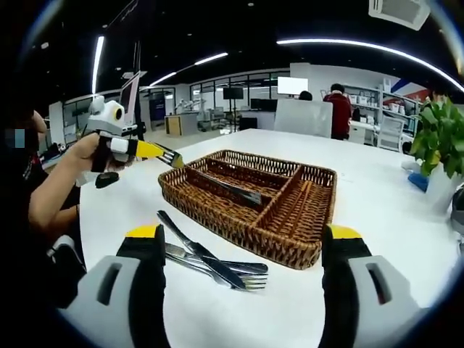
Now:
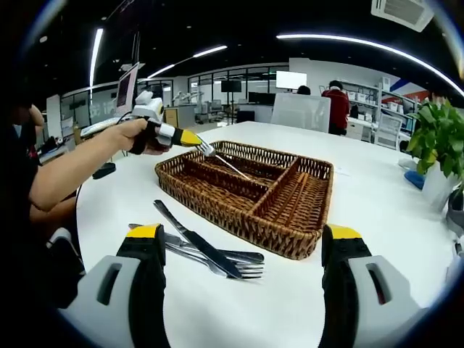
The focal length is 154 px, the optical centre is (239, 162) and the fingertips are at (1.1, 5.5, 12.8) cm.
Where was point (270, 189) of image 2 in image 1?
[273, 199]
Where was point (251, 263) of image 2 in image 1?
[255, 274]
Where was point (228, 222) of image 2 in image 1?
[231, 234]
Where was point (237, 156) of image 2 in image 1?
[240, 166]
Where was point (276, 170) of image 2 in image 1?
[279, 179]
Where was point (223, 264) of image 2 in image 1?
[227, 275]
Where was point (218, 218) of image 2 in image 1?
[222, 229]
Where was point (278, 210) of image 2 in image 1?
[282, 220]
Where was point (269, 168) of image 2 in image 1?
[272, 177]
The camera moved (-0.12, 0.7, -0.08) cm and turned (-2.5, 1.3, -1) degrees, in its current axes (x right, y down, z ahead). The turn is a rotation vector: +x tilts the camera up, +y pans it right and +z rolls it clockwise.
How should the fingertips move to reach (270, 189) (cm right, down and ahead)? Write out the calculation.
In image 1: (273, 199)
Lens distortion: small
Without the rotation = (273, 199) rotated by (2.5, -1.3, 1) degrees = (268, 192)
Disparity in y = 192 - 189 = 3 px, too small to triangulate
Depth: about 23.9 cm
Right of the camera = (x - centre x) * depth / focal length = (270 - 239) * 23.9 / 154 = 4.8 cm
Down from the camera = (y - centre y) * depth / focal length = (189 - 162) * 23.9 / 154 = 4.2 cm
Offset = (right, down, depth) - fingertips = (4.8, 4.2, 23.9) - (1.1, 5.5, 12.8) = (3.7, -1.3, 11.1) cm
If I closed now, would that point be between the fingertips? no
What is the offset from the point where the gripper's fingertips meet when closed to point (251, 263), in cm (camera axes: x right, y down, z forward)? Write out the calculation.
In image 1: (255, 274)
Lens distortion: too large to triangulate
Depth: about 16.4 cm
Right of the camera: about 1.5 cm
Down from the camera: about 12.9 cm
Offset = (right, down, depth) - fingertips = (1.5, 12.9, 16.4) - (1.1, 5.5, 12.8) = (0.4, 7.4, 3.6) cm
If I closed now, would that point be between the fingertips? no
